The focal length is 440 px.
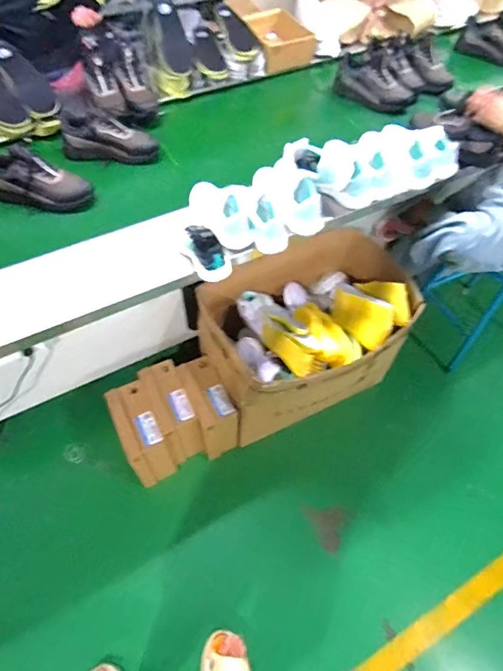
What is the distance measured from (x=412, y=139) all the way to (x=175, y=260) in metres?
0.81

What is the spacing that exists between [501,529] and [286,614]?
75.7 centimetres

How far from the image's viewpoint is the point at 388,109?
1.68m

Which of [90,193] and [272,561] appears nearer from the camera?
[90,193]

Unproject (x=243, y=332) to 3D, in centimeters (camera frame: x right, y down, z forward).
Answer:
(-2.9, -1.2, 154.2)

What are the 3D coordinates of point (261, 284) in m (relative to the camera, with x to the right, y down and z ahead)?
(0.039, -0.201, 1.737)

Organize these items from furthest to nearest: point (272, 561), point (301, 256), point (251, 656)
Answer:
point (301, 256) → point (272, 561) → point (251, 656)

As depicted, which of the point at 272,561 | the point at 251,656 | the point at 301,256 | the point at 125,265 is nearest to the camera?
the point at 125,265

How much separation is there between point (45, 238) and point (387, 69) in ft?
4.51

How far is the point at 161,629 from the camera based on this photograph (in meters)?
1.31

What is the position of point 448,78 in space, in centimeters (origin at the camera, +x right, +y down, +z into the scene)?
(77.1, -100.6, 171.2)

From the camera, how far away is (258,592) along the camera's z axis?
142.1 cm

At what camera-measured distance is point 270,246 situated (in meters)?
1.15

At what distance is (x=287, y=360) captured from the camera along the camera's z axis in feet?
4.32

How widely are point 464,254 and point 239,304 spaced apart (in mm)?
722

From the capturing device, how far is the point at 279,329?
4.384 ft

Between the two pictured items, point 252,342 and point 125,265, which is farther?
point 252,342

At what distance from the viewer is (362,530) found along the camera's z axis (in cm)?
151.3

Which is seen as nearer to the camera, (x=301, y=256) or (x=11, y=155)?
(x=11, y=155)

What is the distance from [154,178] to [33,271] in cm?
51.7

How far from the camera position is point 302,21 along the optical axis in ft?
6.00

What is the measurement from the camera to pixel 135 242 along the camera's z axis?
3.922 ft

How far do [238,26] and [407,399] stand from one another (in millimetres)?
1670
